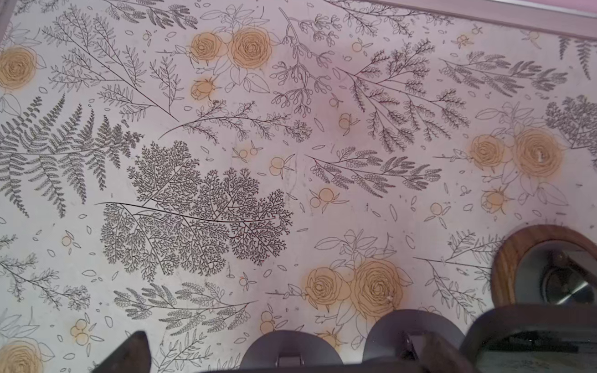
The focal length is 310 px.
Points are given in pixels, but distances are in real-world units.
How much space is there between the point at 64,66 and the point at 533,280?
423 millimetres

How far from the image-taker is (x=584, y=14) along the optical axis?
0.293 meters

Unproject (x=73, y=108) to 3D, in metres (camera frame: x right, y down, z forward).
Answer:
(-0.200, -0.065, 0.262)

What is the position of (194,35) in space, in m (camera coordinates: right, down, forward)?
(-0.097, -0.130, 0.274)

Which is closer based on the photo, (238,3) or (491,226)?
(491,226)

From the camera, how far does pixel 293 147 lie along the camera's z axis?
26.0 centimetres

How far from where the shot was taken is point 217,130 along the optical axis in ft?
0.857

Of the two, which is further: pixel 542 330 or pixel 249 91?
pixel 249 91

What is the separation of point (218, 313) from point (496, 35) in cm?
33.0

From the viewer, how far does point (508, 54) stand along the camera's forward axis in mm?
277

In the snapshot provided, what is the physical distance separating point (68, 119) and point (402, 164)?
0.959 ft

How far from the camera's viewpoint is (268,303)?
0.790 feet

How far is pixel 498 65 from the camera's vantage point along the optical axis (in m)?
0.275

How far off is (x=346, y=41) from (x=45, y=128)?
0.276 meters

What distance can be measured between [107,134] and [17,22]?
0.144 metres

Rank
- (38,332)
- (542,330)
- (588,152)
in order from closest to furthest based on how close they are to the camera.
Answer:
1. (542,330)
2. (38,332)
3. (588,152)

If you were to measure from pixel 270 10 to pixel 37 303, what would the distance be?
0.302m

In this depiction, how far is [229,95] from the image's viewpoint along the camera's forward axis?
266mm

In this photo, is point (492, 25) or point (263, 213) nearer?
point (263, 213)

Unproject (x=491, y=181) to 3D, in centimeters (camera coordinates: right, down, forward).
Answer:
(15.9, -0.4, 25.9)

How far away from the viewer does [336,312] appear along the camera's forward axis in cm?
24.1

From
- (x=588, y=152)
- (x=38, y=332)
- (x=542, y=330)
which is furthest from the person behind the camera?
(x=588, y=152)

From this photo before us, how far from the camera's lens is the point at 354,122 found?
265mm
